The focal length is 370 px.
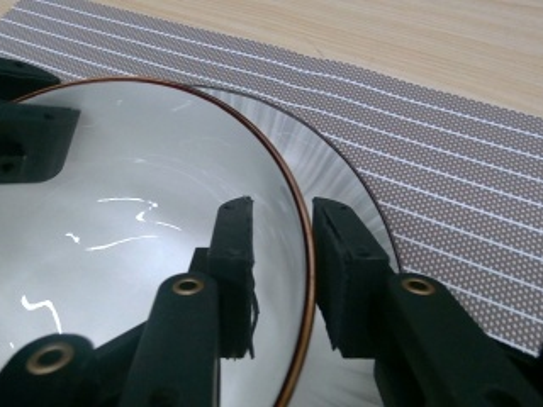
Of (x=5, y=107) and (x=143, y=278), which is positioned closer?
(x=5, y=107)

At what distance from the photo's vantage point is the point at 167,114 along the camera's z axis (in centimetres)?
9.7

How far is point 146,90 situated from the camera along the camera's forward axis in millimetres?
91

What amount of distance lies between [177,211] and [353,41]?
0.154 metres

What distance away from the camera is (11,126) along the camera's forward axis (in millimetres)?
82

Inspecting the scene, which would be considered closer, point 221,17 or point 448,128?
point 448,128

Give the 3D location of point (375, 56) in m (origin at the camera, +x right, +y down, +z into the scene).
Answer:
(0.059, -0.084, 0.213)

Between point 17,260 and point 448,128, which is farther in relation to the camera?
point 448,128

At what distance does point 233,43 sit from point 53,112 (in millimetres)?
157

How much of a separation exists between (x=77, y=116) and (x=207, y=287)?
0.216 ft

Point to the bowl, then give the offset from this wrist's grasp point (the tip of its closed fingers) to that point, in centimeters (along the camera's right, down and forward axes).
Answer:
(102, 211), offset (-6.5, -0.4, 2.0)

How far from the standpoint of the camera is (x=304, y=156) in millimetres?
155

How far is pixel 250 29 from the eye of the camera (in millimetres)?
229

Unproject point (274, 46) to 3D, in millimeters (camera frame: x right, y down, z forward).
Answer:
(1, -94, 220)

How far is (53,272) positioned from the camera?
0.133 metres

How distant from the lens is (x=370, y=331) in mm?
69

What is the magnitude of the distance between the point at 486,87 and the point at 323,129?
3.57 inches

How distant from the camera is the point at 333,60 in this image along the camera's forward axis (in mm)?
214
